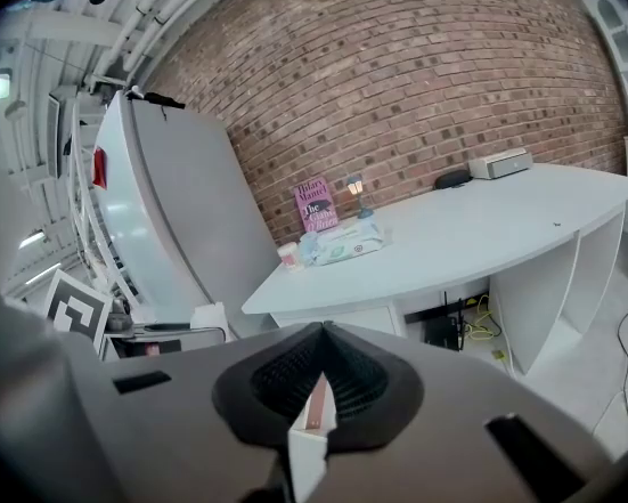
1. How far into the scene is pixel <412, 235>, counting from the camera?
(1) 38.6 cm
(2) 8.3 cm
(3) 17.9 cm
1
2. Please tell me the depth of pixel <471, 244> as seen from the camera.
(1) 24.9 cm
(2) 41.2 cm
1
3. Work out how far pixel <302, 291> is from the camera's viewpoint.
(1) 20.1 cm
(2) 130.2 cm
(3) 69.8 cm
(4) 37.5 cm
4
